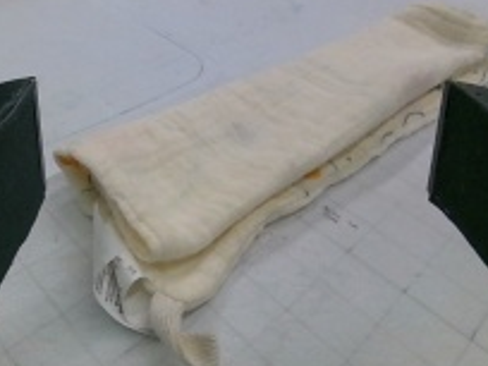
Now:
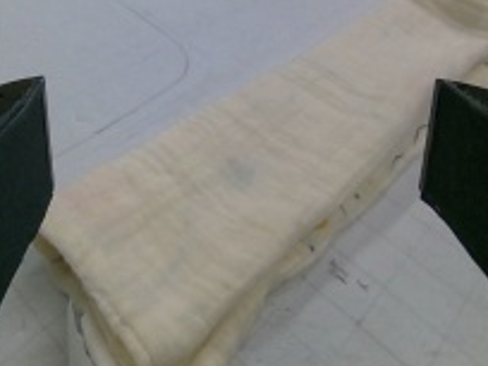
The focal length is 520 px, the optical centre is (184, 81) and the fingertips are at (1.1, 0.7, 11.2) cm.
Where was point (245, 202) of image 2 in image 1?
[246, 152]
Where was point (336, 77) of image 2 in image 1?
[330, 70]
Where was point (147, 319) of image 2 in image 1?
[159, 220]
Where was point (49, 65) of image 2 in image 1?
[81, 67]
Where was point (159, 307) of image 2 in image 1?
[169, 218]
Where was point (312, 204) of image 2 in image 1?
[305, 152]
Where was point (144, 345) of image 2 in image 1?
[156, 234]
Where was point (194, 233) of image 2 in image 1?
[202, 173]
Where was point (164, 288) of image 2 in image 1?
[175, 208]
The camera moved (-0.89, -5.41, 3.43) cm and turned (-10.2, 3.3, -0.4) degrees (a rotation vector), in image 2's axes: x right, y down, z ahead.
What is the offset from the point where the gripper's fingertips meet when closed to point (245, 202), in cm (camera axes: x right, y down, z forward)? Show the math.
Match in image 1: (246, 152)
Lens distortion: small
Without the rotation = (246, 152) rotated by (10.2, -3.3, 0.4) degrees = (215, 59)
Disparity in y = 59 - 202 = -143 px
Pixels from centre = 59 - 81 = -22 px
Depth = (focal length * move down - pixels from centre * move ahead) / disparity = (520 * (-5.41) - (-22) * 3.43) / (-143) = (-2813.2 - (-75.46)) / (-143) = -2737.74 / (-143) = 19.1 cm
Right of the camera = (x - centre x) * depth / focal length = (245 - 184) * 19.1 / 520 = 2.2 cm
Down from the camera = (y - centre y) * depth / focal length = (202 - 81) * 19.1 / 520 = 4.4 cm
Offset = (right, down, depth) - fingertips = (2.2, 4.4, 19.1) - (1.1, 0.7, 11.2) = (1.1, 3.7, 7.9) cm
Would the fingertips close on that exact spot? no
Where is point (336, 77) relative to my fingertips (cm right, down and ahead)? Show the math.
Match in image 1: (330, 70)
Lens distortion: small
Without the rotation = (330, 70) rotated by (10.2, -3.3, 0.4) degrees = (301, -22)
Disparity in y = -22 - 77 = -99 px
Pixels from centre = -22 - 81 = -103 px
Depth = (focal length * move down - pixels from centre * move ahead) / disparity = (520 * (-5.41) - (-103) * 3.43) / (-99) = (-2813.2 - (-353.29)) / (-99) = -2459.91 / (-99) = 24.8 cm
Right of the camera = (x - centre x) * depth / focal length = (336 - 184) * 24.8 / 520 = 7.2 cm
Down from the camera = (y - centre y) * depth / focal length = (77 - 81) * 24.8 / 520 = -0.2 cm
Offset = (right, down, depth) - fingertips = (7.2, -0.2, 24.8) - (1.1, 0.7, 11.2) = (6.1, -0.9, 13.6) cm
Would the fingertips close on that exact spot? no
